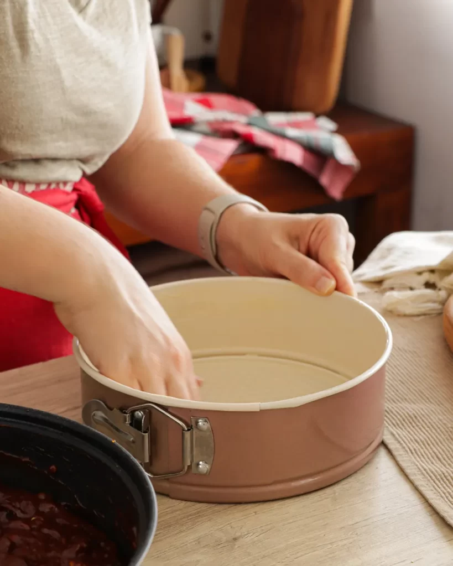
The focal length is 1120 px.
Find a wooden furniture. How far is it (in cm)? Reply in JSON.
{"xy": [306, 192], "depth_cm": 179.4}
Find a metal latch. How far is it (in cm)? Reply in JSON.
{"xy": [141, 435], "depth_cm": 69.9}
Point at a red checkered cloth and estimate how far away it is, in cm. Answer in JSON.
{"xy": [264, 131], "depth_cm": 175.4}
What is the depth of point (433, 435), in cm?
78.2
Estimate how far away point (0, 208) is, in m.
0.760
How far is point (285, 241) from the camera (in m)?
0.888
